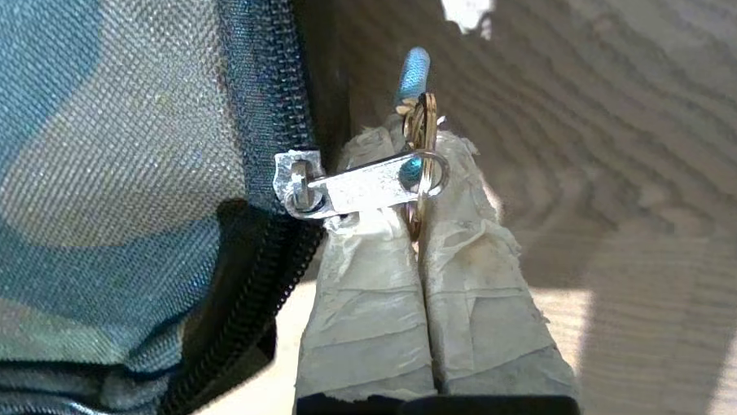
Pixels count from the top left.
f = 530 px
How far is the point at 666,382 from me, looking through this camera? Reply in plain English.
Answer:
Depth: 351 mm.
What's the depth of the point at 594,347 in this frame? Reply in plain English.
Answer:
Roughly 344 mm from the viewpoint.
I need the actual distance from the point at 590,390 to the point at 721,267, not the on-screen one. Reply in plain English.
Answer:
~115 mm
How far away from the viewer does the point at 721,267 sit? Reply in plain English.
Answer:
Around 311 mm.
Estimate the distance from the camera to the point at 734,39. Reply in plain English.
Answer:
Roughly 255 mm from the viewpoint.
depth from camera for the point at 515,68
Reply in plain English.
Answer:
Roughly 270 mm from the viewpoint.
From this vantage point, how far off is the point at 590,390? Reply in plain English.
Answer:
Depth: 359 mm.
